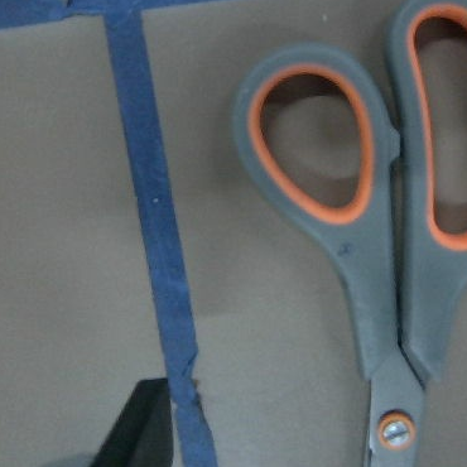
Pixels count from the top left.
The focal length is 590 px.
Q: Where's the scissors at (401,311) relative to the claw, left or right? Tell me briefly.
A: The scissors at (401,311) is positioned to the gripper's right.
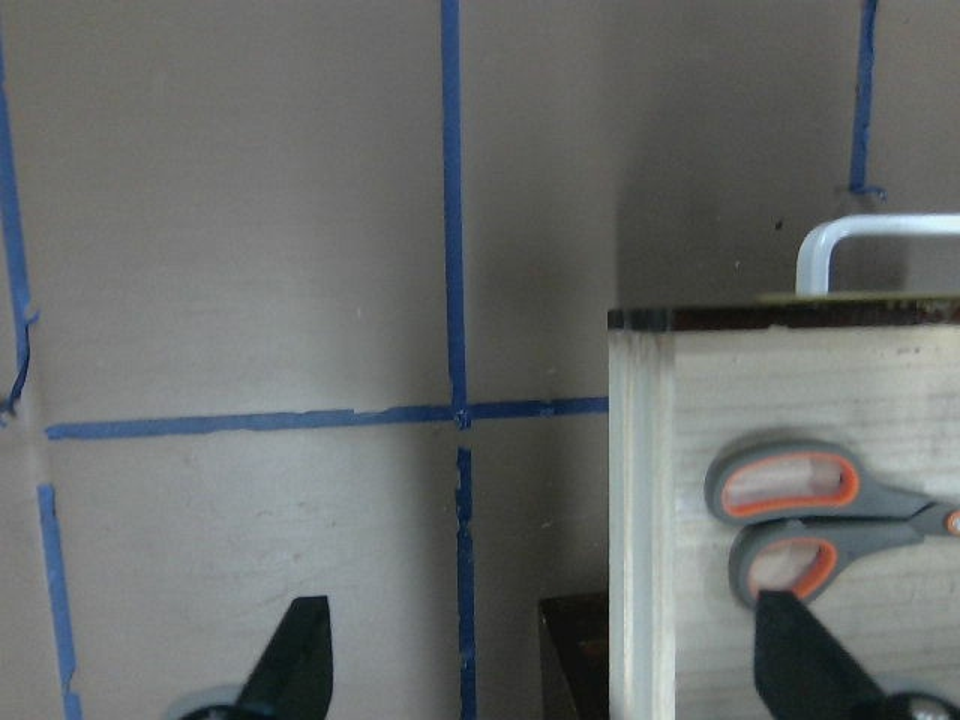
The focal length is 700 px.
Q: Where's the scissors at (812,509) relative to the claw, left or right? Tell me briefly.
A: The scissors at (812,509) is positioned to the gripper's right.
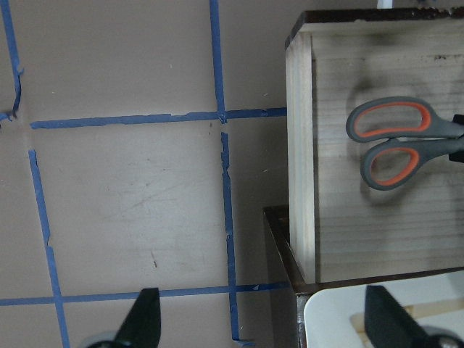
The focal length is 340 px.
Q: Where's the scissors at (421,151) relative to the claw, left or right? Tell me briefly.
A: The scissors at (421,151) is positioned to the gripper's right.
